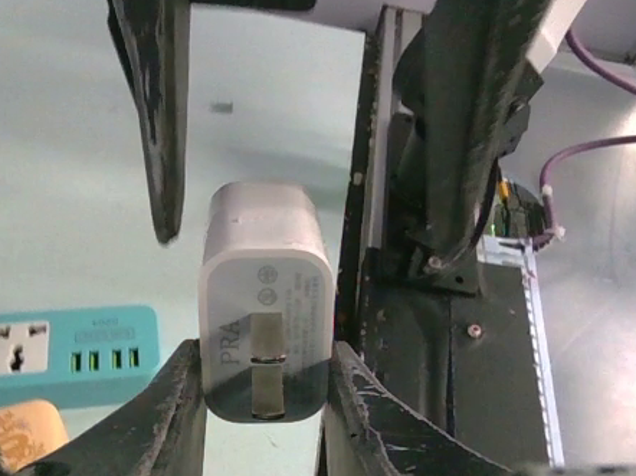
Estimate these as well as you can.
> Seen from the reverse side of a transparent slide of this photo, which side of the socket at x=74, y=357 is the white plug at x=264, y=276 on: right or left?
Left.
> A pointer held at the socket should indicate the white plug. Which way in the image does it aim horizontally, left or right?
Right.
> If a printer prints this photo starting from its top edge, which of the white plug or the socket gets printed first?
The white plug.
